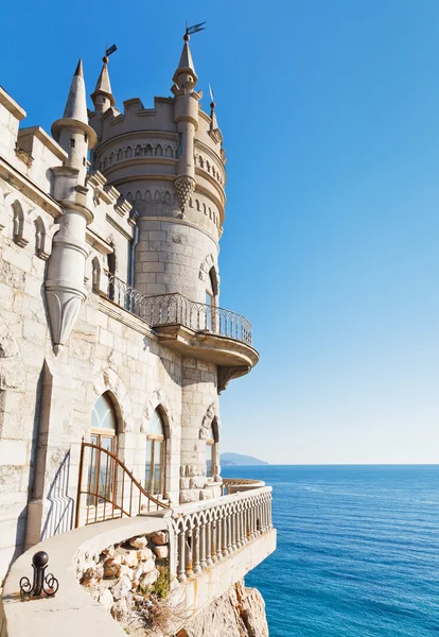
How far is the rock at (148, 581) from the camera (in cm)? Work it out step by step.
Edges: (155, 568), (141, 590)
Physical size ≈ 32.9 cm
Apparent size = √((155 − 141)² + (590 − 568)²) = 26 px
Focal length ≈ 480 px
Depth = focal length × physical size / apparent size = 480 × 32.9 / 26 = 607.4 cm
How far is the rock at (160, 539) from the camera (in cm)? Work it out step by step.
Edges: (149, 538), (168, 538)
Physical size ≈ 26.2 cm
Apparent size = 168 − 149 = 19 px
Depth = focal length × physical size / apparent size = 480 × 26.2 / 19 = 661.9 cm
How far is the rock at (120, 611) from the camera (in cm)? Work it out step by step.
Edges: (120, 598), (120, 621)
Physical size ≈ 24.3 cm
Apparent size = 621 − 598 = 23 px
Depth = focal length × physical size / apparent size = 480 × 24.3 / 23 = 507.1 cm
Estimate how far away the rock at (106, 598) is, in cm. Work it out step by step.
Edges: (107, 588), (107, 610)
Physical size ≈ 22.3 cm
Apparent size = 610 − 588 = 22 px
Depth = focal length × physical size / apparent size = 480 × 22.3 / 22 = 486.5 cm
